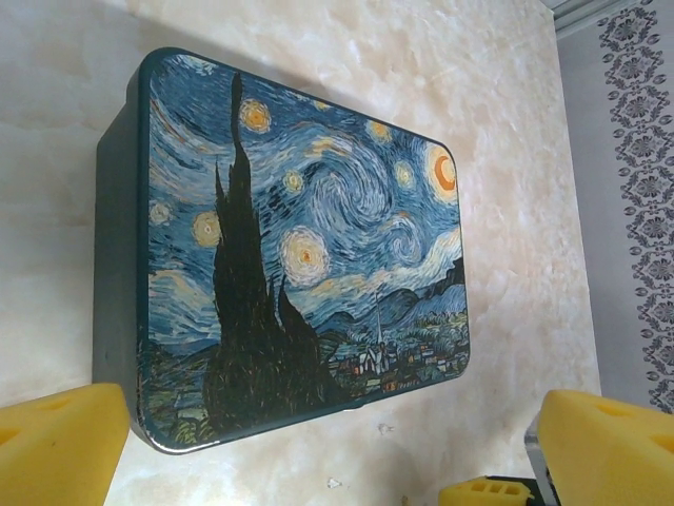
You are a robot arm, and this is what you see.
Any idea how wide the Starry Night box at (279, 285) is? My estimate is 12.6 centimetres.
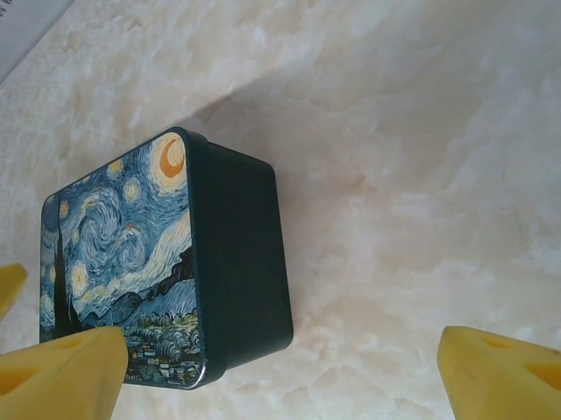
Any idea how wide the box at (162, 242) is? My estimate is 12.9 centimetres.
